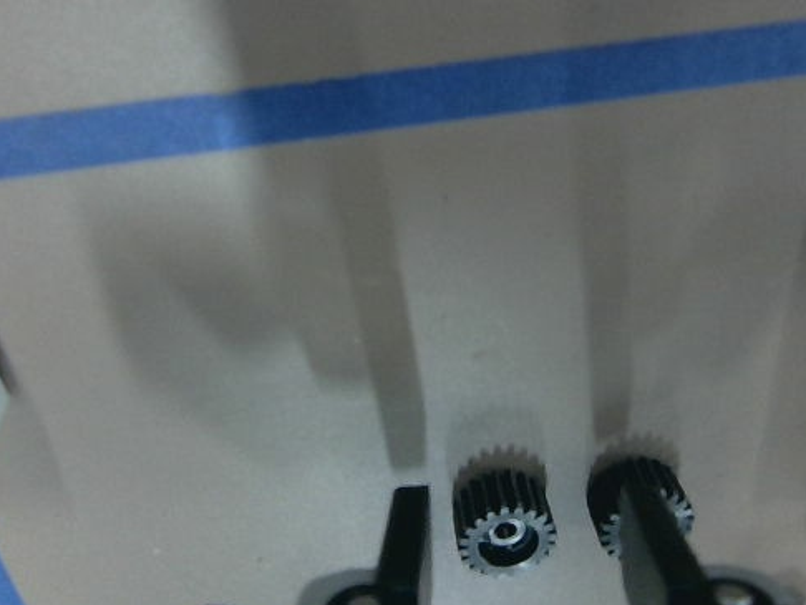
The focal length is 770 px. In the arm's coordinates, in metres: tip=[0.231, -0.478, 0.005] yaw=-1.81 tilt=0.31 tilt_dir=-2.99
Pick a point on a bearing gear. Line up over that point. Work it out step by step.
Bearing gear: pixel (503, 526)
Spot straight below the gripper: (521, 516)
Error right in the picture ≈ -0.004 m
Error up in the picture ≈ -0.005 m
Picture right, in the arm's axes = (cos(yaw), sin(yaw)) = (cos(-1.81), sin(-1.81)) = (-0.237, -0.972)
Picture up, in the arm's axes = (-sin(yaw), cos(yaw)) = (0.972, -0.237)
Move = error right × picture right + error up × picture up = -0.004 × (-0.237, -0.972) + (-0.005) × (0.972, -0.237) = (-0.004, 0.005) m
New position = tip + move = (0.231, -0.478) + (-0.004, 0.005) = (0.227, -0.473) m
Distance to move = √((-0.004)² + 0.005²) = 0.006 m
Lined up before moving (within 0.02 m)? 0.006 < 0.02, so yes
